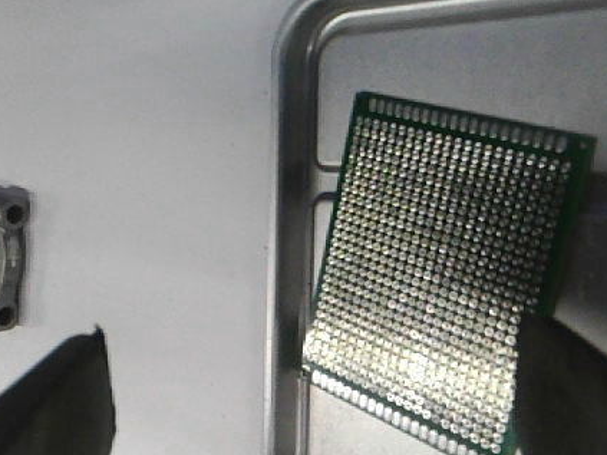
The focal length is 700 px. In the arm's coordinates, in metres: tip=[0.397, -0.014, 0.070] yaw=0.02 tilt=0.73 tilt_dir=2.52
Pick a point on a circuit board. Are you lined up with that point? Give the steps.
Circuit board: at (457, 203)
Where the gripper would land if lowered straight down: (467, 329)
Offset right in the picture ≈ 0.000 m
Offset up in the picture ≈ 0.029 m
Picture right, in the arm's axes = (cos(yaw), sin(yaw)) = (cos(0.02), sin(0.02)) = (1.000, 0.020)
Picture up, in the arm's axes = (-sin(yaw), cos(yaw)) = (-0.020, 1.000)
Move = offset right × picture right + offset up × picture up = 0.000 × (1.000, 0.020) + 0.029 × (-0.020, 1.000) = (-0.001, 0.029) m
Goal = tip + move = (0.397, -0.014) + (-0.001, 0.029) = (0.396, 0.015) m
Distance to move = √((-0.001)² + 0.029²) = 0.029 m
Lined up (within 0.02 m)? 0.029 ≥ 0.02, so no
